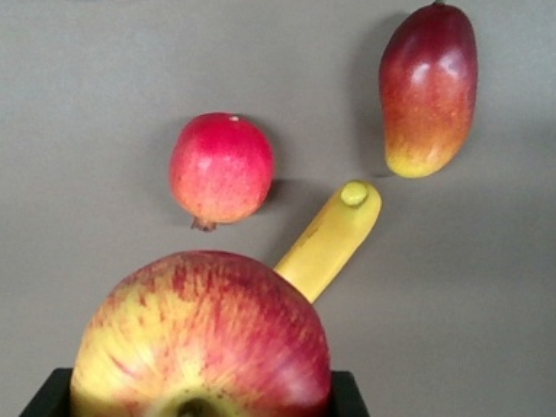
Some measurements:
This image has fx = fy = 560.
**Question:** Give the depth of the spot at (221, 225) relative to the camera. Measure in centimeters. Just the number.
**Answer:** 45.8

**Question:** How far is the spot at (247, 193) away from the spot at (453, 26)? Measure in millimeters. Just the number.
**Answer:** 179

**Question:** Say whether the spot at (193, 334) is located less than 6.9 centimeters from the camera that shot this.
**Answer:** No

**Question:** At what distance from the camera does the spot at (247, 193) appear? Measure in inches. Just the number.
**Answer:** 15.3

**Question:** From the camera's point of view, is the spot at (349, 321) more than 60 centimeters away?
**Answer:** No

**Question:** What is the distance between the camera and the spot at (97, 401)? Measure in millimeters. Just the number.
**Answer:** 133

